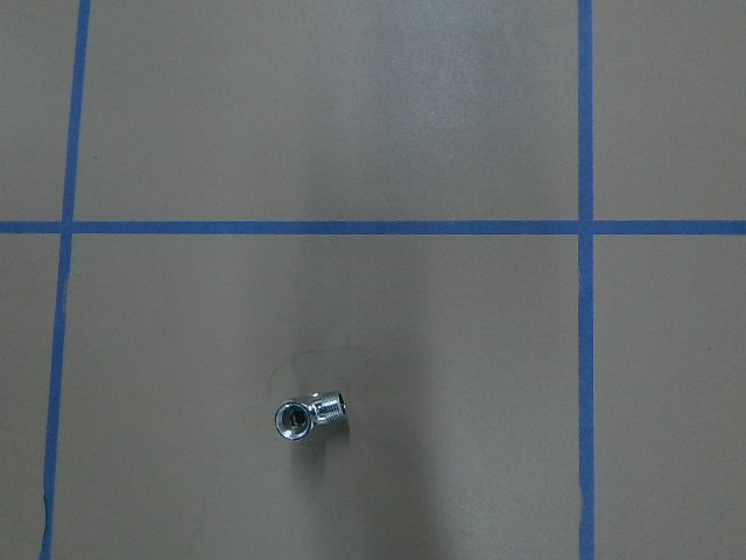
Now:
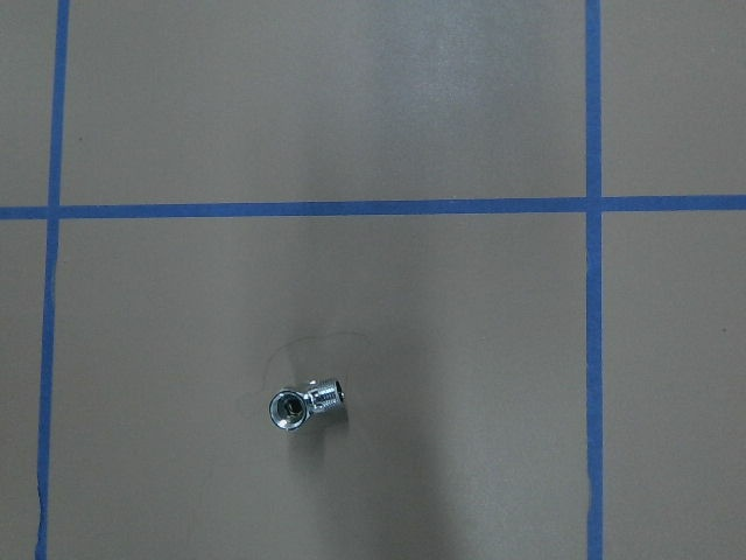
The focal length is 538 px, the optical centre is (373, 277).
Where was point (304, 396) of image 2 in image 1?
[309, 407]
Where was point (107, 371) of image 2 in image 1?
[115, 382]
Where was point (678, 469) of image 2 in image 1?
[666, 482]
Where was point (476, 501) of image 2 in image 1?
[472, 511]
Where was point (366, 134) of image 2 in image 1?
[370, 158]
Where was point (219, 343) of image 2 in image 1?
[225, 356]
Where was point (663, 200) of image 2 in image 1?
[651, 224]
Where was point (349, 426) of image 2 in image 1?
[350, 437]
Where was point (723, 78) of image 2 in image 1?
[706, 111]
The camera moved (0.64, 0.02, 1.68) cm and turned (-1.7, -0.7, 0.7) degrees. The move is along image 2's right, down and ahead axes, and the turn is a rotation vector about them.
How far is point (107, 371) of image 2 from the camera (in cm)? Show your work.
Match in image 1: (115, 382)
Lens distortion: small
Corrected for the turn = (115, 382) rotated by (1.7, 0.7, -0.7) degrees = (126, 368)
Parallax in x = 126 - 107 = 19 px
Pixels from centre = 126 - 373 = -247 px
Depth = (focal length * move right - pixels from centre * move ahead) / parallax = (538 * 0.64 - (-247) * 1.68) / 19 = (344.32 - (-414.96)) / 19 = 759.28 / 19 = 40.0 cm
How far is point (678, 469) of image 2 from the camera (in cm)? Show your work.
Match in image 1: (666, 482)
Lens distortion: small
Corrected for the turn = (666, 482) rotated by (1.7, 0.7, -0.7) degrees = (674, 462)
Parallax in y = 462 - 469 = -7 px, too small to triangulate
Estimated depth: about 35.6 cm
